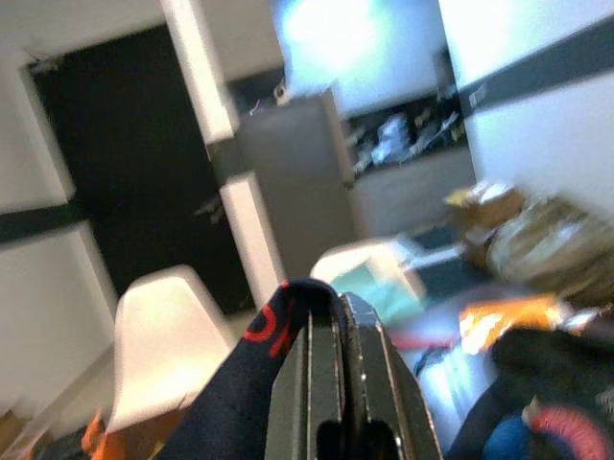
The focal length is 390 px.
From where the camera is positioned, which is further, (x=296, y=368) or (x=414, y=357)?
(x=414, y=357)

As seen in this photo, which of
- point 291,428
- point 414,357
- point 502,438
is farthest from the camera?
point 414,357

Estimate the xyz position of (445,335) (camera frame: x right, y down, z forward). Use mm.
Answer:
(228, 175, 655)

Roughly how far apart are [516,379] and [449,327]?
1.143ft

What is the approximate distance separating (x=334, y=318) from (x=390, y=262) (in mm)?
1056

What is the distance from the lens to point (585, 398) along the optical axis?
0.29 meters

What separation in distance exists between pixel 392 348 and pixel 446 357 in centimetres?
56.5

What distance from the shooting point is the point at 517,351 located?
1.168ft

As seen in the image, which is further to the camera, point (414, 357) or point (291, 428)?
point (414, 357)

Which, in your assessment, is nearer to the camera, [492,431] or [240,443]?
[240,443]

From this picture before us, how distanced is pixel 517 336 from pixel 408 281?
2.362 ft

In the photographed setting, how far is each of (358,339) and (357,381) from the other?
0.033ft

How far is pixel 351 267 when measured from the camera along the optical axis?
3.770 feet

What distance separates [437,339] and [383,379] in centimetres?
63.0

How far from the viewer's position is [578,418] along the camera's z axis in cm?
27.6

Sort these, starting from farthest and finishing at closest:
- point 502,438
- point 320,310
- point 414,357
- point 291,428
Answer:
point 414,357 → point 502,438 → point 320,310 → point 291,428

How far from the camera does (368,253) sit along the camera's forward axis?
1.15 m

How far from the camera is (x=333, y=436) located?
6.2 cm

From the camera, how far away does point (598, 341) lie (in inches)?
13.03

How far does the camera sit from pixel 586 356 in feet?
1.09

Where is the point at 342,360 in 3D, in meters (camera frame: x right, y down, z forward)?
(0.006, 0.025, 0.076)

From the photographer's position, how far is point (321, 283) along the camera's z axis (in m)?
0.09

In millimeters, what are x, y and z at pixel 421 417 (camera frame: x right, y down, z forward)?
(19, 31, 65)
